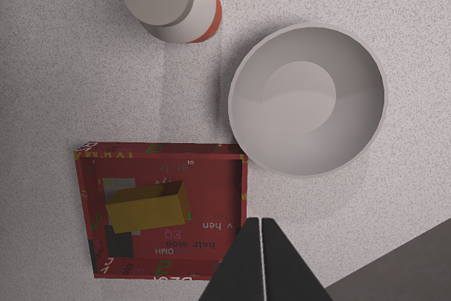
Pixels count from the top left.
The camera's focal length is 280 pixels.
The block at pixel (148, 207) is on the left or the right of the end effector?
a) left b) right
a
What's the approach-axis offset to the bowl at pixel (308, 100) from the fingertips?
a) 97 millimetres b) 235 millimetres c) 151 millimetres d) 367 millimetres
c
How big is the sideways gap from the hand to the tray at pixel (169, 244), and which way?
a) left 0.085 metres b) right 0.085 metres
a
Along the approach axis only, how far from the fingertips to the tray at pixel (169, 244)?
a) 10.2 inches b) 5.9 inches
b
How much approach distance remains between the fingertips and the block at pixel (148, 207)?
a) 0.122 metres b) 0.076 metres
a
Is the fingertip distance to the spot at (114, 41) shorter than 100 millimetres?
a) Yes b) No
b
